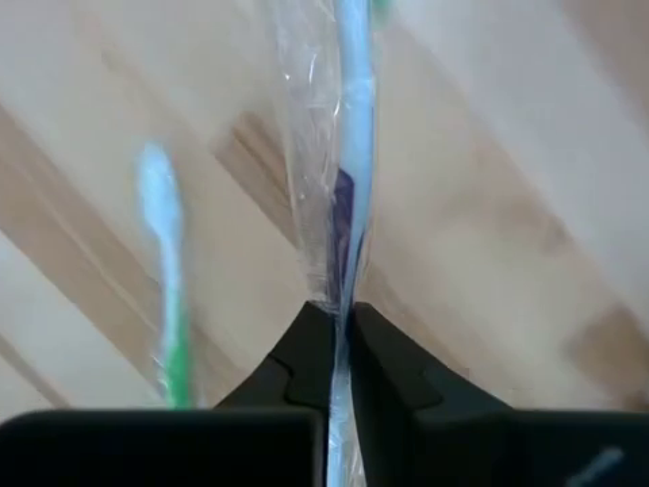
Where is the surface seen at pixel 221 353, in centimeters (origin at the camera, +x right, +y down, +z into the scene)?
(-4.5, 4.7, 18.5)

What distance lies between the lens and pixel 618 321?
18.3cm

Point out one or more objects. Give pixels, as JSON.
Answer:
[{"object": "wrapped toothbrush", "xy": [340, 135]}]

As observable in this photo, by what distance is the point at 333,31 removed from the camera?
16.0 cm

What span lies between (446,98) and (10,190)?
17.7 cm

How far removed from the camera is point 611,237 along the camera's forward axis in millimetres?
176

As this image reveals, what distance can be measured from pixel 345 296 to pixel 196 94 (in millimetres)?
109

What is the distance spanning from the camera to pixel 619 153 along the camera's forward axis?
0.170 metres

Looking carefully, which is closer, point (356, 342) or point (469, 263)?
point (356, 342)

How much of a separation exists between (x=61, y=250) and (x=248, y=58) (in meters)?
0.110

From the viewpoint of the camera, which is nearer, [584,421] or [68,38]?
[584,421]

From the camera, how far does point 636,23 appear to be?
161 millimetres

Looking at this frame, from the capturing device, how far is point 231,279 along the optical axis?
17.9cm

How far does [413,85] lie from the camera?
16.4cm

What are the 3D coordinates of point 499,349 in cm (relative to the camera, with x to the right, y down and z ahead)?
(7.2, 4.4, 18.5)

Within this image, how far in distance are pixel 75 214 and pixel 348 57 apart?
0.409ft

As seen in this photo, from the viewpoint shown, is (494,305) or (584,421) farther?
(494,305)

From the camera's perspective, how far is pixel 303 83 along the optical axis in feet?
0.536
